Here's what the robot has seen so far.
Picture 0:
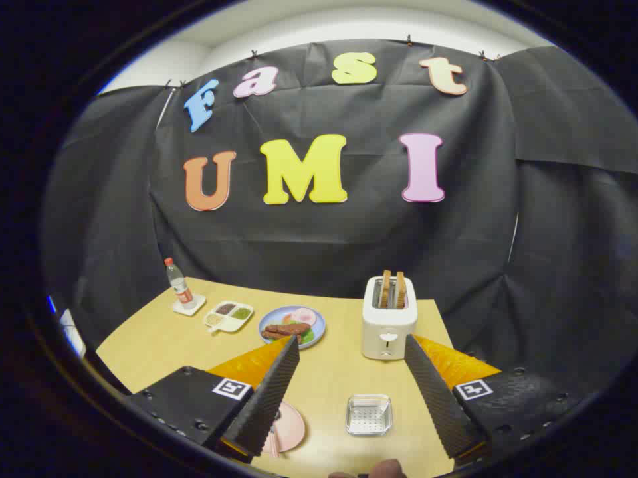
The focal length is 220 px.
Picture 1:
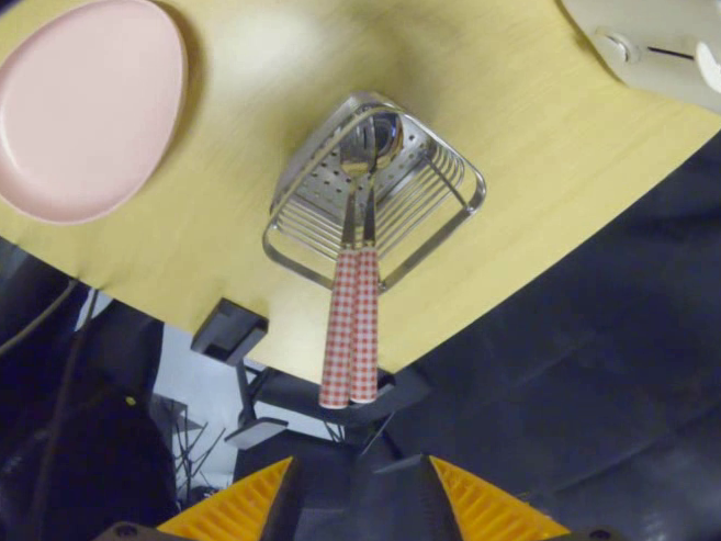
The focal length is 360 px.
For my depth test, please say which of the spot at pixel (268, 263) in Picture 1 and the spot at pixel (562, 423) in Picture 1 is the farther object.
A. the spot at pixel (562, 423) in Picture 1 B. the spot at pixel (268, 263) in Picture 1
A
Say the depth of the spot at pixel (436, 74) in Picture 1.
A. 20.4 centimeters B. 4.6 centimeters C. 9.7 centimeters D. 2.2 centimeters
A
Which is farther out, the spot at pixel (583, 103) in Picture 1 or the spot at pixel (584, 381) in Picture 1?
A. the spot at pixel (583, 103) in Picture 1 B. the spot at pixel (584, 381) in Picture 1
B
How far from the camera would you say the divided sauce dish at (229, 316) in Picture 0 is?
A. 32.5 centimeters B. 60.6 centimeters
B
